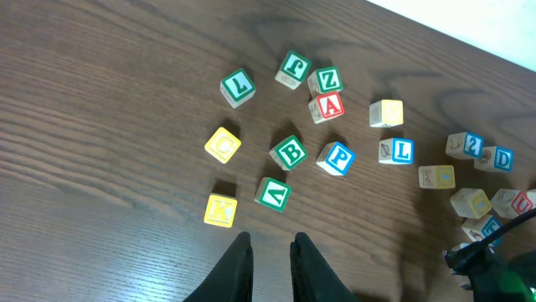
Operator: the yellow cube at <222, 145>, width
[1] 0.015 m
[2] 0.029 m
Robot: 2
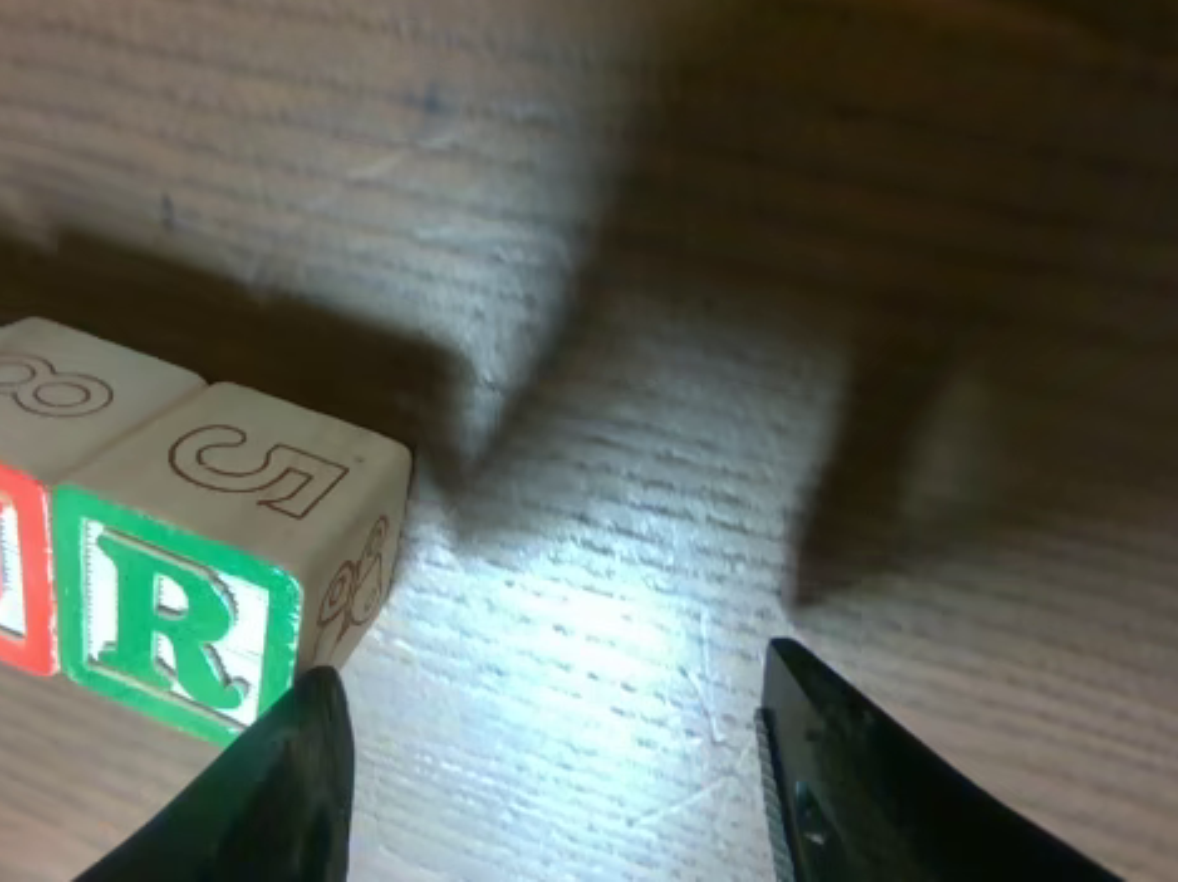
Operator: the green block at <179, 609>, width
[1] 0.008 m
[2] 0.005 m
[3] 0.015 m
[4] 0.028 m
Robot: 4
